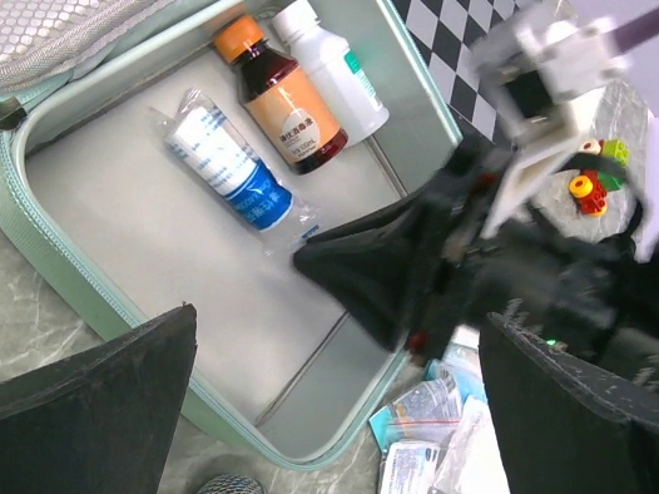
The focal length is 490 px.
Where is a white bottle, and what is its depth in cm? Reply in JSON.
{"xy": [322, 52], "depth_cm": 32.7}
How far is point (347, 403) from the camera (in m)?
0.291
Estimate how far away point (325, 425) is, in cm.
28.3
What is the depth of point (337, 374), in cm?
32.0
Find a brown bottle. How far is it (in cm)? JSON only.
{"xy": [277, 94], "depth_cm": 30.3}
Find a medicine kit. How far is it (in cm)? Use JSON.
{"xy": [74, 48], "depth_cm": 18.7}
